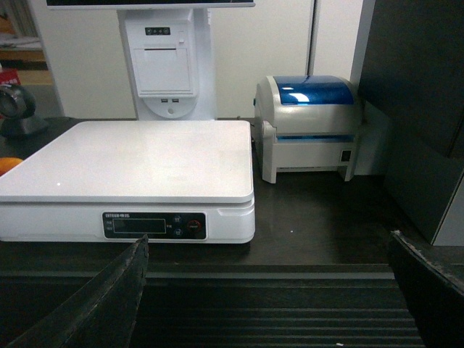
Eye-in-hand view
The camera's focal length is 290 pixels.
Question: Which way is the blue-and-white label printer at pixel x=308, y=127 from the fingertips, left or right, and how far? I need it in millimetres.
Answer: right by 107

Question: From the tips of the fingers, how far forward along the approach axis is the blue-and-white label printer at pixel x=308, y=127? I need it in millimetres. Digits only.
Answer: 400

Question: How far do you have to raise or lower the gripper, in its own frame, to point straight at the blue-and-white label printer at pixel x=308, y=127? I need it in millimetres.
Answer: down by 101

